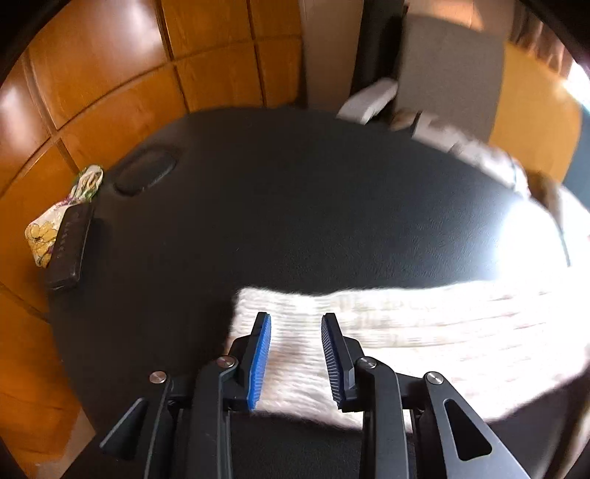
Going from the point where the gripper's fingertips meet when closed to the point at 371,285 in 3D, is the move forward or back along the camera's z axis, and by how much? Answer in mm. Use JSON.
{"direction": "forward", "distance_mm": 28}

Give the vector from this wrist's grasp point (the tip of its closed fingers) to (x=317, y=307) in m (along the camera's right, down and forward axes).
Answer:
(0.016, -0.001, 0.021)

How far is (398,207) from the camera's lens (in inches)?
7.95

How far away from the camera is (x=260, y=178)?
23.7cm

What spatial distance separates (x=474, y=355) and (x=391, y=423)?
12.6 cm

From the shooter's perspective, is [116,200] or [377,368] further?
[116,200]

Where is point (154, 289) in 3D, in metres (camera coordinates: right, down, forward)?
(-0.118, 0.028, 0.165)

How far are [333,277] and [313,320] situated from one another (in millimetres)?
36

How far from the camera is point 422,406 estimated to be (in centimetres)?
6.0

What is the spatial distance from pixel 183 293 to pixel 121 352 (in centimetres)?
7.7

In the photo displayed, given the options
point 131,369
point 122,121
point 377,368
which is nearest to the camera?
point 377,368

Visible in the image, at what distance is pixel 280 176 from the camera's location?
0.237 m

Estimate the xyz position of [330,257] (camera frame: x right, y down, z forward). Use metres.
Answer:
(0.028, 0.000, 0.174)

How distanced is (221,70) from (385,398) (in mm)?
925

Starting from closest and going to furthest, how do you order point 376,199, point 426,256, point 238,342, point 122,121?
point 238,342, point 426,256, point 376,199, point 122,121

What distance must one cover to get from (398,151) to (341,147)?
83 millimetres

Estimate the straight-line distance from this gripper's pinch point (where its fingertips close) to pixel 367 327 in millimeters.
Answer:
52

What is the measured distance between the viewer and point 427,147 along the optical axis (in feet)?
0.913

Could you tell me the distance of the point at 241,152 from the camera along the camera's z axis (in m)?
0.277

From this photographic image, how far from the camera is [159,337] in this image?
0.141m

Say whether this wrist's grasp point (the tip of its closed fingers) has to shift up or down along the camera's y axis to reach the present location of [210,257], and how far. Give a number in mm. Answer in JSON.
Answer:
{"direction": "up", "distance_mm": 34}

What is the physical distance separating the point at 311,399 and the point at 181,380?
0.261ft

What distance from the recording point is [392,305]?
0.147 metres

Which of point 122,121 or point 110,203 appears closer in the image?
point 110,203

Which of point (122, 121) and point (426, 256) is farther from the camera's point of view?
point (122, 121)

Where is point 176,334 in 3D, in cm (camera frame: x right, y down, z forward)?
(-8.6, 5.6, 14.3)

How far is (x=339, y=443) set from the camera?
9.8 cm
